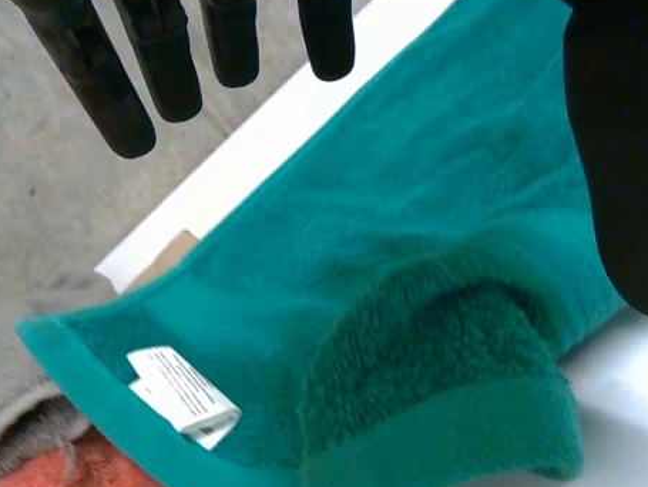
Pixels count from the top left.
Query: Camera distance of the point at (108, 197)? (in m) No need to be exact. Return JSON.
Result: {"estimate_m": 0.55}
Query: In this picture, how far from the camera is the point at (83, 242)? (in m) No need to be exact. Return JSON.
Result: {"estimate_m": 0.55}
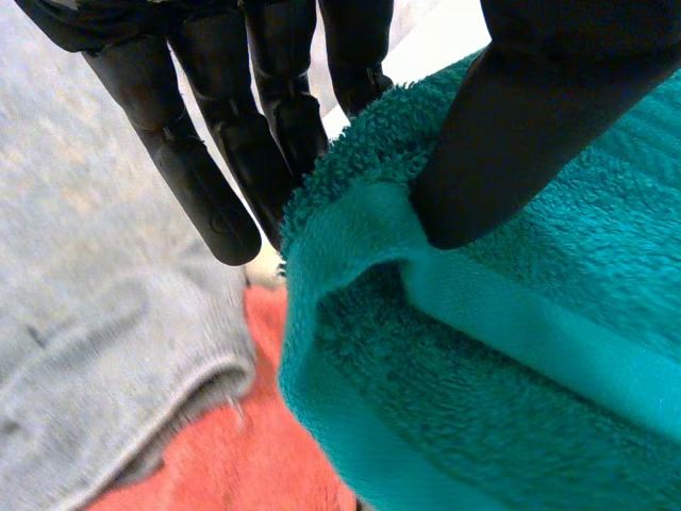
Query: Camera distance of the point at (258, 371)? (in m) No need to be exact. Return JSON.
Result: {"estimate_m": 0.26}
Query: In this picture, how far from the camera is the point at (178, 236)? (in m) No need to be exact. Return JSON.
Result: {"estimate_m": 0.52}
